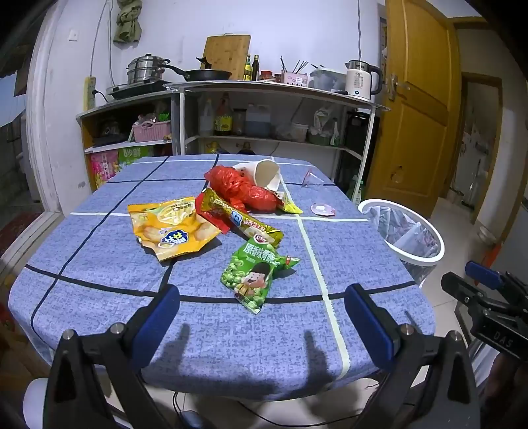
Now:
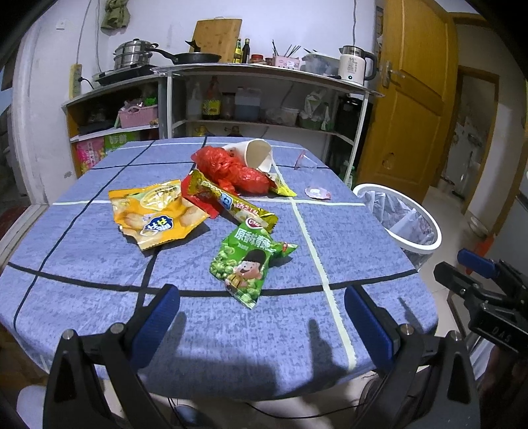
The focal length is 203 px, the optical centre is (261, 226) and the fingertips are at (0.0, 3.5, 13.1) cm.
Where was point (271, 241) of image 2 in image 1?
[275, 255]
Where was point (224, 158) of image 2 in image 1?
[235, 177]
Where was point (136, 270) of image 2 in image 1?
[153, 278]
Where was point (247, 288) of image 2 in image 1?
[254, 296]
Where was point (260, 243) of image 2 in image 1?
[266, 257]
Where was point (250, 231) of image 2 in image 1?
[257, 246]
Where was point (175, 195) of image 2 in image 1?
[189, 211]
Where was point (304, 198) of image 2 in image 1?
[309, 215]
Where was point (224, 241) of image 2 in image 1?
[234, 254]
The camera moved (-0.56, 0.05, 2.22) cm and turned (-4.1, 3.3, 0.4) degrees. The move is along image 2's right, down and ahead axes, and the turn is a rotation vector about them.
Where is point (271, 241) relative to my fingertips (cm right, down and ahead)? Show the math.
In image 1: (275, 255)
Lens distortion: small
Corrected for the turn = (275, 255) rotated by (4.1, -3.3, -0.4) degrees = (263, 240)
Disparity in x = 263 − 271 = -8 px, too small to triangulate
Depth ≈ 18.1 cm
Right of the camera = (x − centre x) × depth ÷ focal length = (271 − 261) × 18.1 ÷ 203 = 0.9 cm
Down from the camera = (y − centre y) × depth ÷ focal length = (241 − 226) × 18.1 ÷ 203 = 1.3 cm
Offset = (right, down, depth) − fingertips = (0.9, 1.3, 18.1) − (0.0, 3.5, 13.1) = (0.9, -2.2, 5.0) cm
Between the fingers? no
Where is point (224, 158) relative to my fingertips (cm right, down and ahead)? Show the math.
In image 1: (235, 177)
Lens distortion: small
Corrected for the turn = (235, 177) rotated by (4.1, -3.3, -0.4) degrees = (222, 161)
Disparity in y = 161 − 158 = 3 px, too small to triangulate
Depth ≈ 28.1 cm
Right of the camera ≈ -5.4 cm
Down from the camera ≈ -9.9 cm
Offset = (right, down, depth) − fingertips = (-5.4, -9.9, 28.1) − (0.0, 3.5, 13.1) = (-5.4, -13.4, 15.0) cm
Between the fingers? no
